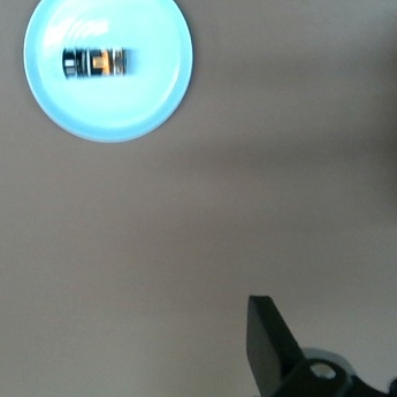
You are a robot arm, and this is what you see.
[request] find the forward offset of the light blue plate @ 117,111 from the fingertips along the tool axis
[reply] 358mm.
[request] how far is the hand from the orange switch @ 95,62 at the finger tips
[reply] 353mm.
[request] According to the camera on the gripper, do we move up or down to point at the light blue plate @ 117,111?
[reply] Up.
